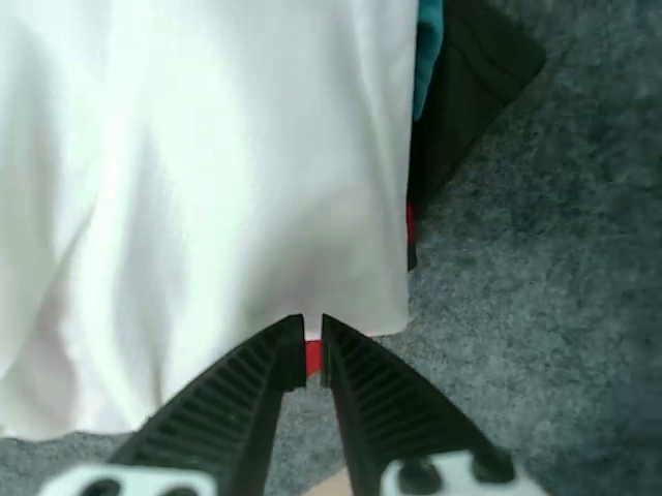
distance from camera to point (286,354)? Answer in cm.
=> About 11.2 cm
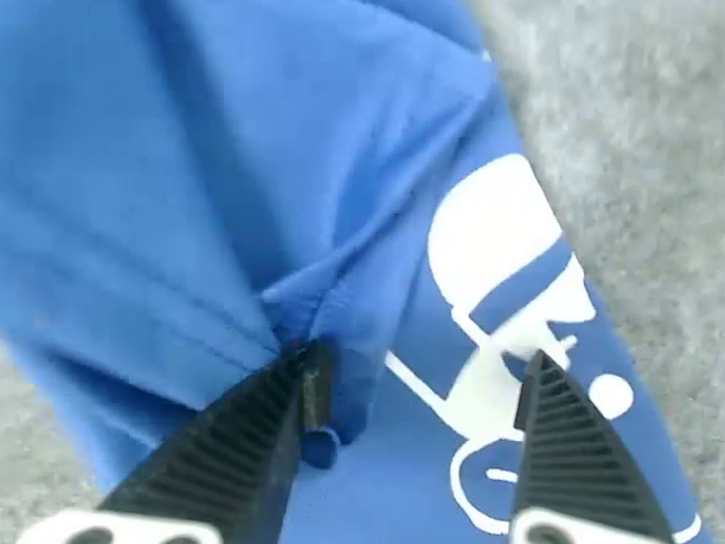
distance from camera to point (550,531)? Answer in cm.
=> About 7.4 cm
